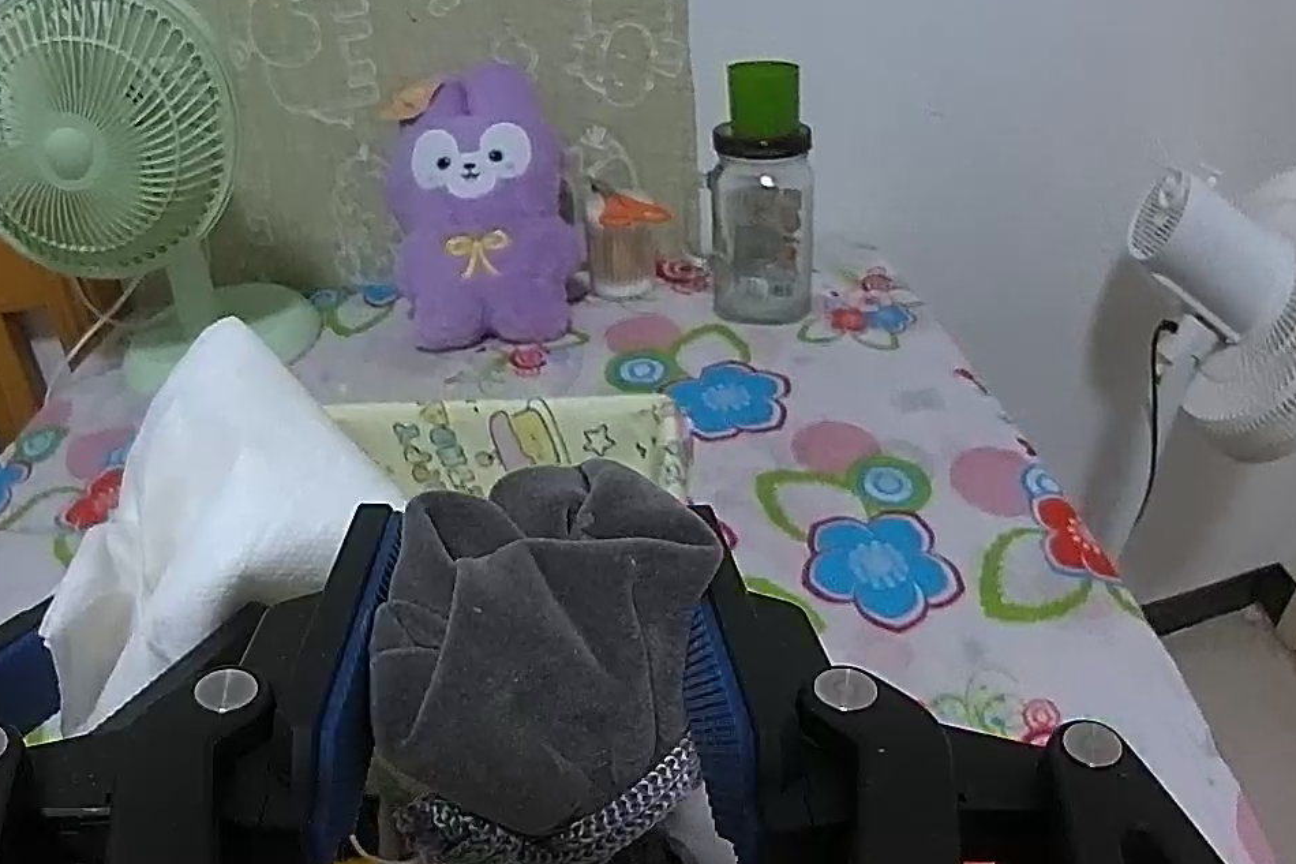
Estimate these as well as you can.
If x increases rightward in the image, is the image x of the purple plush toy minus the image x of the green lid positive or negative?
negative
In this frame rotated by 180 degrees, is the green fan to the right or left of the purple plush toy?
right
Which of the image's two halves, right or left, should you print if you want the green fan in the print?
left
